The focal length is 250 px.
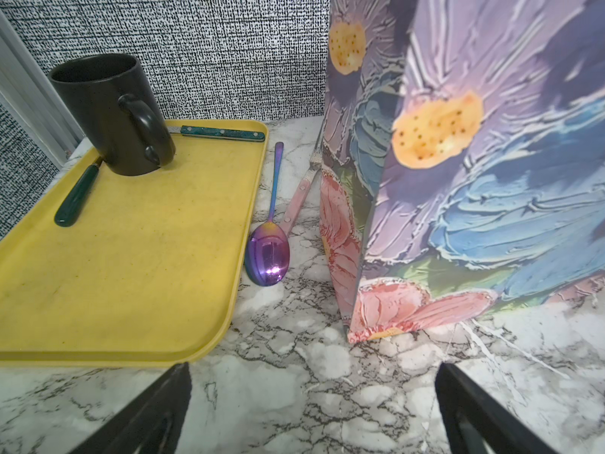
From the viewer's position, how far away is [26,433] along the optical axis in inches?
6.01

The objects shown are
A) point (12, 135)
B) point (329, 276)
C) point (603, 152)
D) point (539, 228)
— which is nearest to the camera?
point (603, 152)

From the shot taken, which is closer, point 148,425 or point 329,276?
point 148,425

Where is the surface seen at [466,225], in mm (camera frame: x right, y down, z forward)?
(70, -1, 106)

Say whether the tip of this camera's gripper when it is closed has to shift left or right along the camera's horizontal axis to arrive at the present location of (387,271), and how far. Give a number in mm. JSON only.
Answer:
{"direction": "right", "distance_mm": 39}

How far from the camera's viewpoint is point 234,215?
0.262 m

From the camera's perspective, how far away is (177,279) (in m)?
0.215

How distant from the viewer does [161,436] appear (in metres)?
0.081

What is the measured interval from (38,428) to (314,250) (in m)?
0.210

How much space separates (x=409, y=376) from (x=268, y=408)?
0.307 ft

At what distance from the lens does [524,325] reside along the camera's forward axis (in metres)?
0.185

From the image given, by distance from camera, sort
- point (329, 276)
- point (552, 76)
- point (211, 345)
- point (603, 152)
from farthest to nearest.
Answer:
point (329, 276) → point (211, 345) → point (603, 152) → point (552, 76)

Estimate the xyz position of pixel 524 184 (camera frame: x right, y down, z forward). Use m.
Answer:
(0.084, -0.015, 0.094)

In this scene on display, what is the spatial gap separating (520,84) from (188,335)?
0.216 metres

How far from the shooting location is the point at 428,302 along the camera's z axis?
0.152m

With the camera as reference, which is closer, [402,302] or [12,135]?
[402,302]

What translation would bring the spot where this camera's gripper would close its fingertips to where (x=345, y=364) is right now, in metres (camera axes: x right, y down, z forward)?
(0.027, 0.036, 0.077)

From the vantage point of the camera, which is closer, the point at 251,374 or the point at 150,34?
the point at 251,374

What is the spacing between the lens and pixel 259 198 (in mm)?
282

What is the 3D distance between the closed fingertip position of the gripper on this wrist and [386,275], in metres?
0.058

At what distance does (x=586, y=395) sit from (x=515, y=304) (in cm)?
6.0

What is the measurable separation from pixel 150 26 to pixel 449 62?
428 mm

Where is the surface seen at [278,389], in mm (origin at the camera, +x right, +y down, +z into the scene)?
(-15, 99, 163)

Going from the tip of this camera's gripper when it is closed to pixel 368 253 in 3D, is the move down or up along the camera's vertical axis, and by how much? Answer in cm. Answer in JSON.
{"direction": "up", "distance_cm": 4.1}

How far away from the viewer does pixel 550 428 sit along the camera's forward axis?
14.6 centimetres

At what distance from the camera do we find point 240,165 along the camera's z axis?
31.6 cm

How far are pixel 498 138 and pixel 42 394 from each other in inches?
10.89
